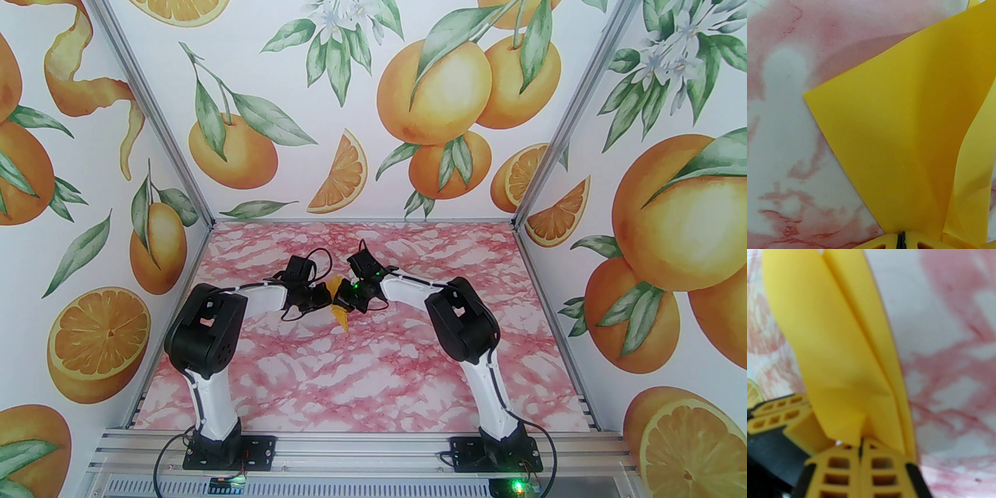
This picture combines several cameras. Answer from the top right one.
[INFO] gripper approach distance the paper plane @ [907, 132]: 1 centimeter
